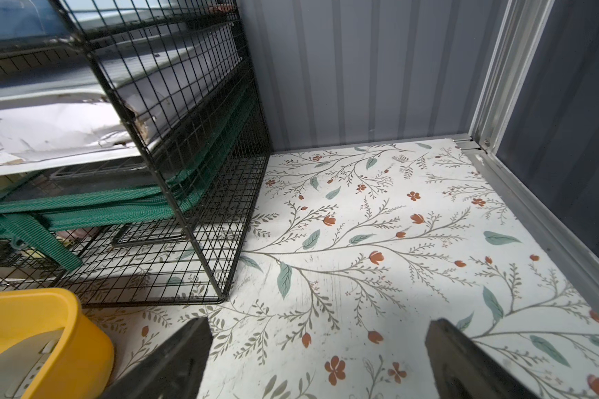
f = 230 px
<question>my fingertips and the box at x=82, y=339: how far apart? [centimeters]</question>
<answer>about 19.5 centimeters</answer>
